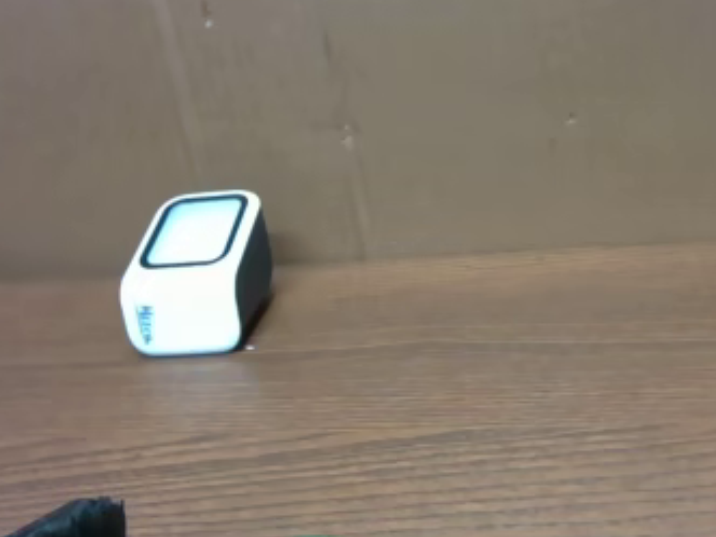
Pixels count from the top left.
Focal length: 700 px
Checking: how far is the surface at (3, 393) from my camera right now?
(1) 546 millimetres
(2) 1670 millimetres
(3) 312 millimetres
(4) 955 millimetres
(1) 546 millimetres
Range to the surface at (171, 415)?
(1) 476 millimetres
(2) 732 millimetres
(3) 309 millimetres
(1) 476 millimetres
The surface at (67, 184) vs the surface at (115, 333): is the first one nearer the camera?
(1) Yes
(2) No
(2) No
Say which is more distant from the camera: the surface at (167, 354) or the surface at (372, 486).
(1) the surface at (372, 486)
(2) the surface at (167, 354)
(2) the surface at (167, 354)
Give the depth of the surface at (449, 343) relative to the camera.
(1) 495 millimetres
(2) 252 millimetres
(1) 495 millimetres
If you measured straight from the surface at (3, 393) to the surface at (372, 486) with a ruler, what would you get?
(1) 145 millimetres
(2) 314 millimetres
(2) 314 millimetres
